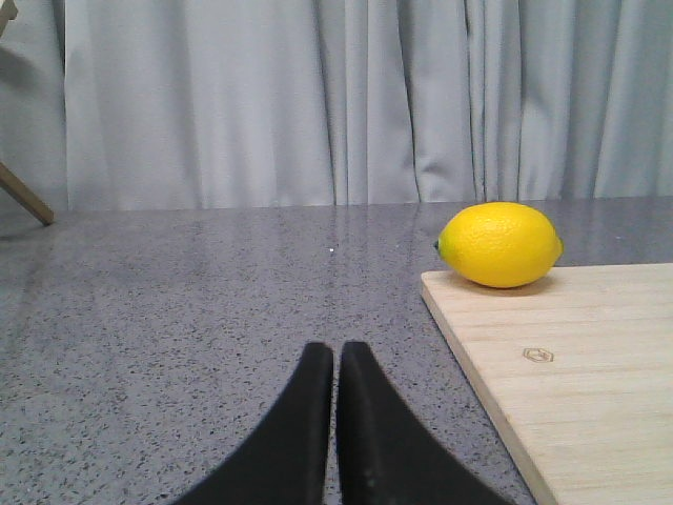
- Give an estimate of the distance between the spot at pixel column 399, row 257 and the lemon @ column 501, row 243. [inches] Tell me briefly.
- That's roughly 6.7 inches.
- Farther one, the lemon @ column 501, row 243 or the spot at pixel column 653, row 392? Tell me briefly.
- It's the lemon @ column 501, row 243.
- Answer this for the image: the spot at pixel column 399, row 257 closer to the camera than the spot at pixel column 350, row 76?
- yes
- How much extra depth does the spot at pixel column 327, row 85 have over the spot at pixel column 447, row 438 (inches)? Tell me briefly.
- The spot at pixel column 327, row 85 is farther by 17.7 inches.
